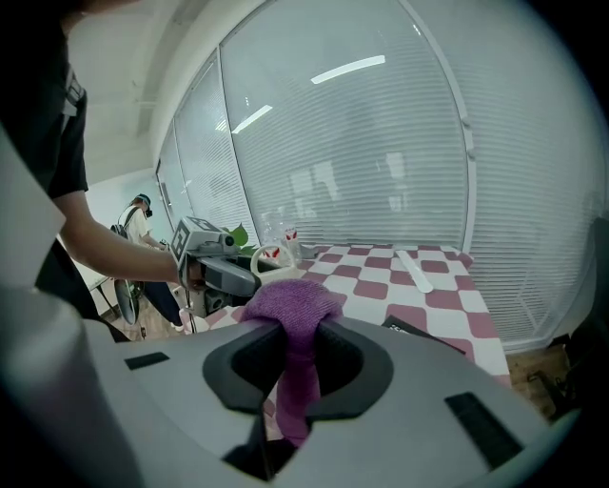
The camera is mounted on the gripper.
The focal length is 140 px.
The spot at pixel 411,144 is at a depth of 375 millimetres.
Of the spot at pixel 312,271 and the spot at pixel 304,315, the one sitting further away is the spot at pixel 312,271.
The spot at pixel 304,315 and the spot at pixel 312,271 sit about 420 millimetres from each other.
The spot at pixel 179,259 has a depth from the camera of 174 millimetres.
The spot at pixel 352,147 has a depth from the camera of 485 millimetres.
